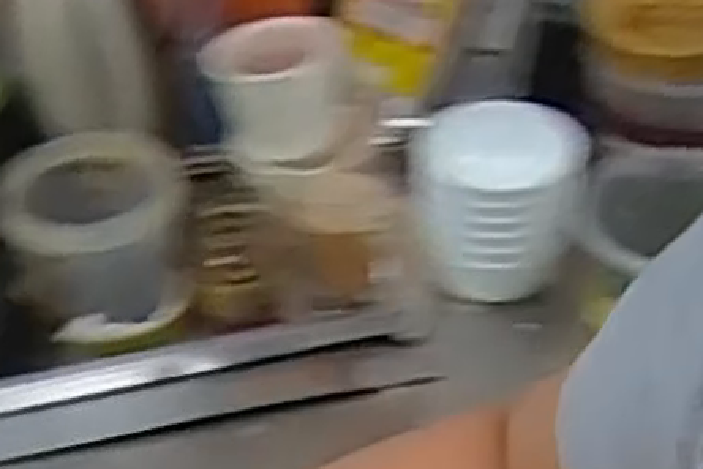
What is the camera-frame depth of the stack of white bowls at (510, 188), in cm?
83.5
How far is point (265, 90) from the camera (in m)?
0.84
